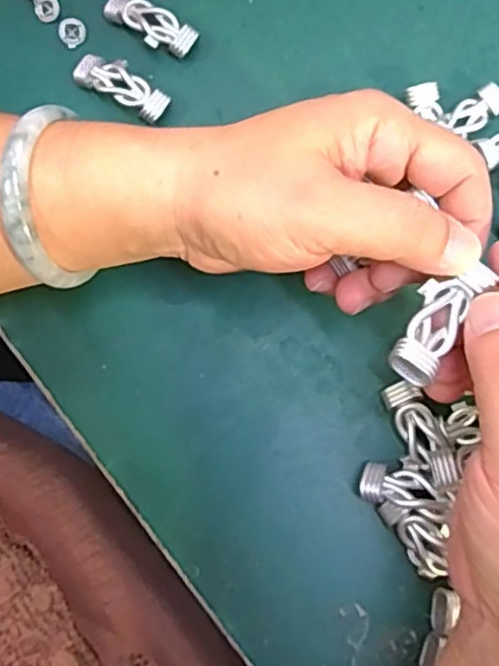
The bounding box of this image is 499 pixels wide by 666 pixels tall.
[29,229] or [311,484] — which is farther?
[311,484]

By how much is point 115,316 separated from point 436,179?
0.486 ft

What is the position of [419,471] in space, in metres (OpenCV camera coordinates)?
(0.067, 0.052, 0.273)

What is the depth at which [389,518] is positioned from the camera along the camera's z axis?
271mm

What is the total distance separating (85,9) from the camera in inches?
12.04

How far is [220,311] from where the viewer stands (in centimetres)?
29.1

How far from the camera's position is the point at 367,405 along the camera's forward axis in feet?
0.938

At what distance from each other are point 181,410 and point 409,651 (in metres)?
0.126

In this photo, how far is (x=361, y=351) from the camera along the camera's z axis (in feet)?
0.946

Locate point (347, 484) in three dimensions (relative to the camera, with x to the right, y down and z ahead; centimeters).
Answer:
(4.0, 5.9, 28.2)

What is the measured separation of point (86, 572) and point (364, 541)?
114 mm

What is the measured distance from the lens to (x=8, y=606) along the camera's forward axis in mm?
203

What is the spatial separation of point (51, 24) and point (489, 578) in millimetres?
289

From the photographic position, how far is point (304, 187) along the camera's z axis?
0.638 feet

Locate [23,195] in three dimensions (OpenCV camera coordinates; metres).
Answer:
(-0.077, -0.048, 0.224)

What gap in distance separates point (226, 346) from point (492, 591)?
13.6 centimetres

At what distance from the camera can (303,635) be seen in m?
0.277

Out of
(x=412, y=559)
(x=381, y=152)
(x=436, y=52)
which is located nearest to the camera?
(x=381, y=152)

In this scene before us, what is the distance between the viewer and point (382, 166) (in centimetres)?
21.3

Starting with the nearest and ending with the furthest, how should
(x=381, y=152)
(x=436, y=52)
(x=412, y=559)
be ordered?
(x=381, y=152), (x=412, y=559), (x=436, y=52)

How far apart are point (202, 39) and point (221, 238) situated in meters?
0.144

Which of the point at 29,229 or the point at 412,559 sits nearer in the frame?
the point at 29,229
